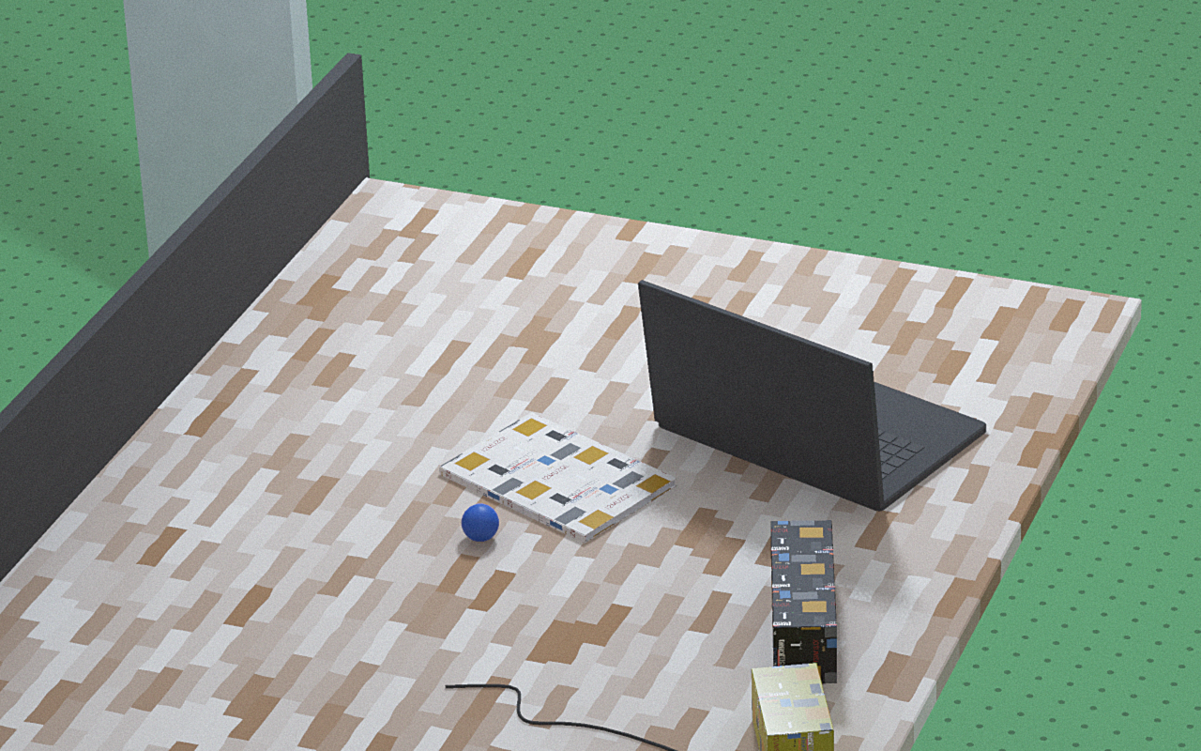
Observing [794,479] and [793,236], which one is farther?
[793,236]

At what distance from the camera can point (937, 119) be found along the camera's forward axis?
23.311ft

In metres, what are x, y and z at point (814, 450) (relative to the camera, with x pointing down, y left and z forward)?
(0.085, -0.243, 4.620)

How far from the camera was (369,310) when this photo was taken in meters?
5.042

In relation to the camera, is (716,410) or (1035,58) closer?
(716,410)

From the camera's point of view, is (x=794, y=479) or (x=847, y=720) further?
(x=794, y=479)

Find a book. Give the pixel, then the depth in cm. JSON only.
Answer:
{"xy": [557, 477], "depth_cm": 467.4}

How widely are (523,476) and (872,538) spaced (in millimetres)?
415

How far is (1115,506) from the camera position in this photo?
6.021 metres

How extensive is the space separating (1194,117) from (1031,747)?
1890mm

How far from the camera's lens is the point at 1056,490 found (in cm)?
606.3

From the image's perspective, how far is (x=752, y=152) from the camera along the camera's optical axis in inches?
276.42

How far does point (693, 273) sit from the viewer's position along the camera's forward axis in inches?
200.62

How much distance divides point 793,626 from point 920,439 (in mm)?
499

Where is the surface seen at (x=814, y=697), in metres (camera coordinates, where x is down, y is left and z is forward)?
(0.331, -0.221, 4.194)

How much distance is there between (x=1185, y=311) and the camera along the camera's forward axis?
6.507 meters

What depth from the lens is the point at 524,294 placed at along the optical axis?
506.4 centimetres

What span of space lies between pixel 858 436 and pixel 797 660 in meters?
0.351
